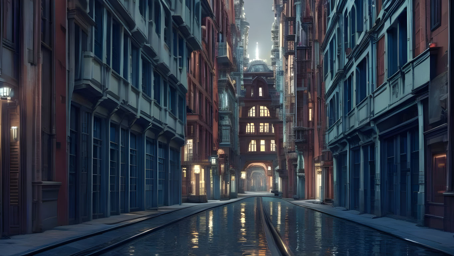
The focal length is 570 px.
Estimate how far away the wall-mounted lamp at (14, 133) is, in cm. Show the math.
Edges: (14, 126), (13, 141)
True size ≈ 39.6 cm
Size in pixels = sqrt((14 - 13)^2 + (141 - 126)^2) = 15 px
Distance = focal length * true size / size in pixels = 570 * 39.6 / 15 = 1504.8 cm
